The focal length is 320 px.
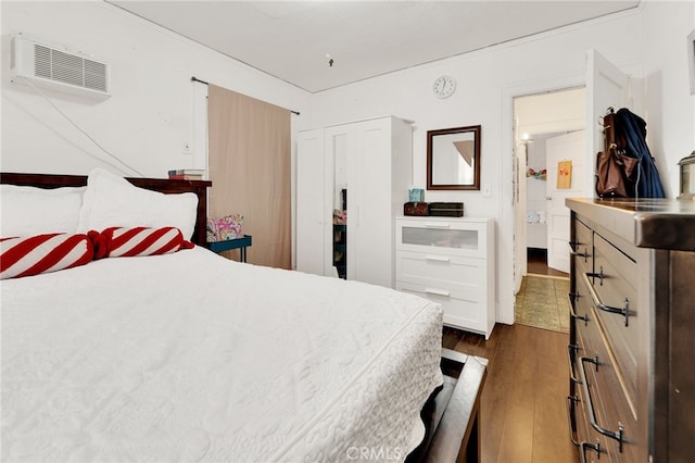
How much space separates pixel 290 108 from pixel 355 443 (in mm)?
3785

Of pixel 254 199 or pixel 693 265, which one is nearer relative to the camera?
pixel 693 265

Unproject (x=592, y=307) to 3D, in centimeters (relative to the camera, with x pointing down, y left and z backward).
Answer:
(24, -78, -103)

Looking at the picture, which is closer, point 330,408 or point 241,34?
point 330,408

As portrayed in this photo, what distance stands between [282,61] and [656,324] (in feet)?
11.6

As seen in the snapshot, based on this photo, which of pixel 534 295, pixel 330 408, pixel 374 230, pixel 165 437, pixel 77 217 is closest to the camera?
pixel 165 437

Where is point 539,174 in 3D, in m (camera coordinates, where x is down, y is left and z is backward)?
(-1.04, -3.49, -5.88)

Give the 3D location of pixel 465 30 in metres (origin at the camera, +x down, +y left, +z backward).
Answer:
(-1.66, -0.97, -2.67)

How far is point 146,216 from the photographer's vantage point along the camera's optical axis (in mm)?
1905

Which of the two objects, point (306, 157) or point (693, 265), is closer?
point (693, 265)

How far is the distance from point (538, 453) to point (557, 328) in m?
1.68

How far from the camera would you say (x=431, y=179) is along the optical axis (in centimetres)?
332

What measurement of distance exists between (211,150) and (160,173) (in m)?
0.52

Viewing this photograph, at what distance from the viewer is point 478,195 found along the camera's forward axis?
3088mm

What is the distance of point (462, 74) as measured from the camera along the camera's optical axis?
10.2ft

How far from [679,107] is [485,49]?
5.67ft

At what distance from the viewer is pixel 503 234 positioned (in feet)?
9.67

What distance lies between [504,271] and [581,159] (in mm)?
2950

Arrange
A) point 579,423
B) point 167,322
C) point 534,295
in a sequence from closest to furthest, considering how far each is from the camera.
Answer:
point 167,322
point 579,423
point 534,295

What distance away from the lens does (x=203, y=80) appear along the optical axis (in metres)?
2.92

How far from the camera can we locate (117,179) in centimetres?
192

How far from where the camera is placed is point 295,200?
386 cm

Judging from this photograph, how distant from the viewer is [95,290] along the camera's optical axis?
46.1 inches
